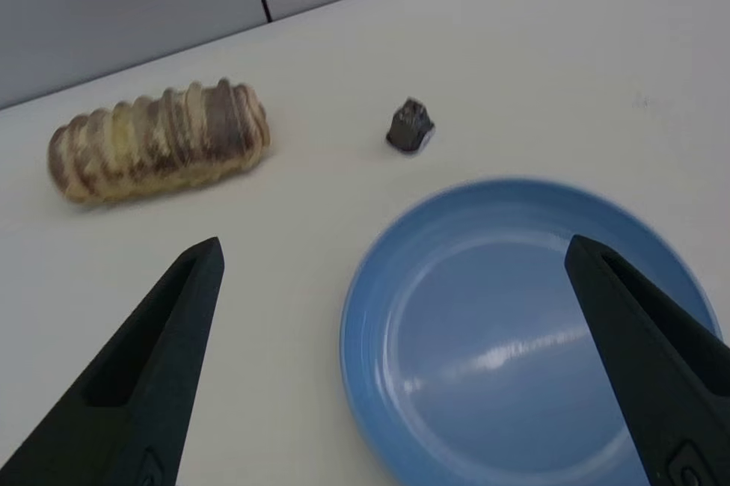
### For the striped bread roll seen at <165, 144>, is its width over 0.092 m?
no

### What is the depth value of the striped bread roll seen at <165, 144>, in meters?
0.319 m.

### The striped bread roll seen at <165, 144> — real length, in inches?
around 5.9 in

